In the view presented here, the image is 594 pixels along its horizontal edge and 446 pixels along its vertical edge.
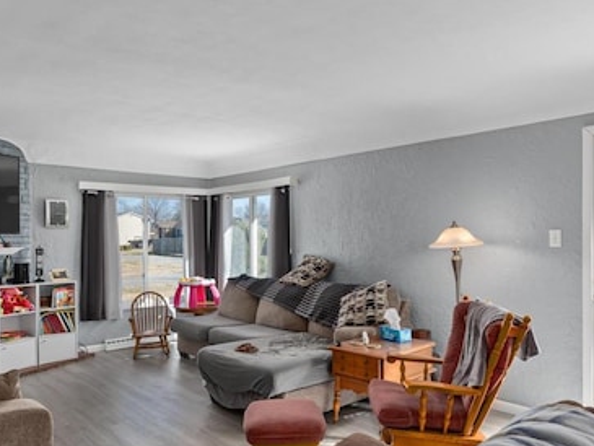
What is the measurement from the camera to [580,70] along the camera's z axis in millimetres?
3075

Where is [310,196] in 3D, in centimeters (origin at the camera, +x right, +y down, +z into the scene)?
(14, -29, 570)

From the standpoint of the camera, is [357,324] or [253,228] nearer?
[357,324]

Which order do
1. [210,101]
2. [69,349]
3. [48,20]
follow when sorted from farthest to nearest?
[69,349]
[210,101]
[48,20]

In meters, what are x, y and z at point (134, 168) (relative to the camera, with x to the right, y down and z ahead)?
(-2.02, -0.67, 6.44)

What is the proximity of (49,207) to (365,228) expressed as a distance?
3496 mm

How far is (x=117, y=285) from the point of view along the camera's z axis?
20.5 ft

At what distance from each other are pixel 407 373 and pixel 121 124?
3.25 meters

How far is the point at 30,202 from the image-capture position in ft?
18.4

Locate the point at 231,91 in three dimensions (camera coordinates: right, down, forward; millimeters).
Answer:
(-455, -911, 3635)

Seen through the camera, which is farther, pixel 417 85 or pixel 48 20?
pixel 417 85

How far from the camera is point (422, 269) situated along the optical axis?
179 inches

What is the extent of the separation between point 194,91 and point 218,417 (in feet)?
7.87

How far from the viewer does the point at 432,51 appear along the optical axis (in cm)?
282

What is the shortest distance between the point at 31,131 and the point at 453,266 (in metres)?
4.07

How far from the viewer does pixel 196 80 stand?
3.37 meters

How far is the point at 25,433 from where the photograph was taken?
224cm

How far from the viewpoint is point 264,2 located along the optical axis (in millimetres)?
2262

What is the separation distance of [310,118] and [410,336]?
77.6 inches

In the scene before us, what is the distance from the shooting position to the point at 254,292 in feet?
18.5

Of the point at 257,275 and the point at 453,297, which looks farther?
the point at 257,275

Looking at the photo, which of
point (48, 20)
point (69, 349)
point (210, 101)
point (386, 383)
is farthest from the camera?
point (69, 349)

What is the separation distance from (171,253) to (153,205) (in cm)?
68
